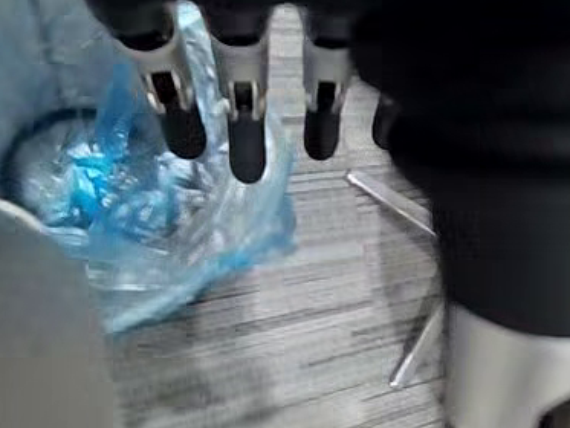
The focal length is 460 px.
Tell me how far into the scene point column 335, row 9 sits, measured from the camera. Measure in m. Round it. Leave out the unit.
0.06
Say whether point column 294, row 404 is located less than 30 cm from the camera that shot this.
No
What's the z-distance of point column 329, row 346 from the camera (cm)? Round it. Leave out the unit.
63
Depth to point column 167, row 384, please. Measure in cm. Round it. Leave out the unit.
55
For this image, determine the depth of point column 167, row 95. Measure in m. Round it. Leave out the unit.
0.15
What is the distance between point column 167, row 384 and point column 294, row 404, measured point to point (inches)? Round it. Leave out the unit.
7
